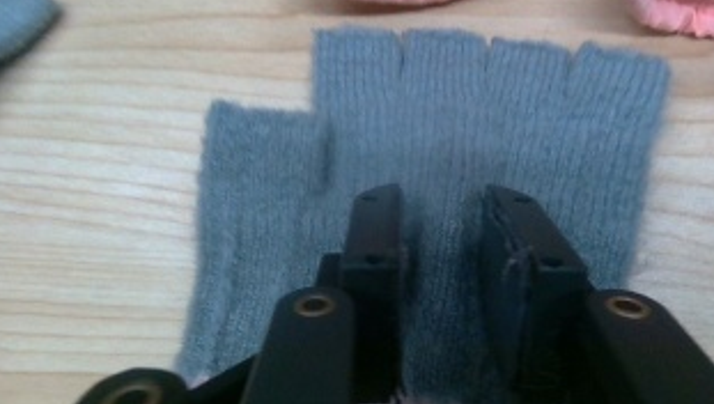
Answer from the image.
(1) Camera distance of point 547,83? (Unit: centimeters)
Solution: roughly 10.8 cm
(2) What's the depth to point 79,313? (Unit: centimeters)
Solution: roughly 12.6 cm
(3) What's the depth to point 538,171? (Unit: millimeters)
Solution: roughly 98 mm
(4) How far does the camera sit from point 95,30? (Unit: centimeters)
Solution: roughly 17.5 cm
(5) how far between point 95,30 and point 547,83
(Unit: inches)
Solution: roughly 5.9 in
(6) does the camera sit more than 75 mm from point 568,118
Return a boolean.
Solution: true
